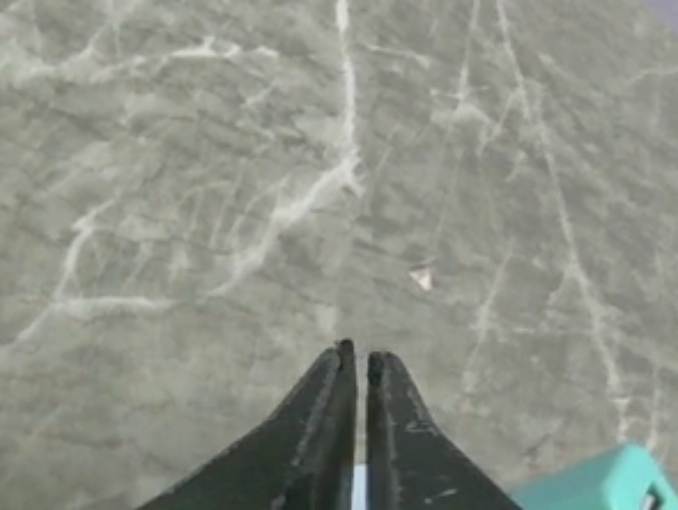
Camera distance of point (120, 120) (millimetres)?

239 mm

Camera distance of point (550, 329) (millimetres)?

316 mm

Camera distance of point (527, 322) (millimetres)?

308 mm

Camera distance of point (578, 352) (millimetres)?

319 mm

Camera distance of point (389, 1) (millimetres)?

354 mm

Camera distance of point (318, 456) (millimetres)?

98 mm

